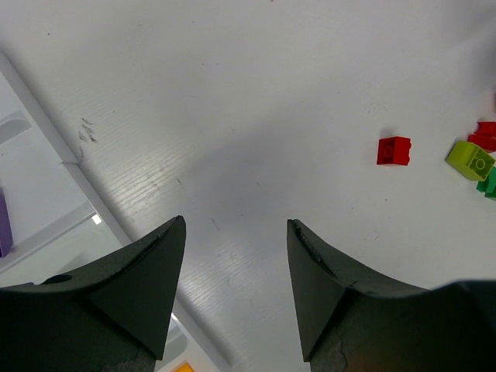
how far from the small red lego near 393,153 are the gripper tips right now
10 inches, roughly.
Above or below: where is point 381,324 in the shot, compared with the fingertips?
Point 381,324 appears below the fingertips in the shot.
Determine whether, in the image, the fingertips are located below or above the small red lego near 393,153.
In the image, the fingertips are below the small red lego near 393,153.
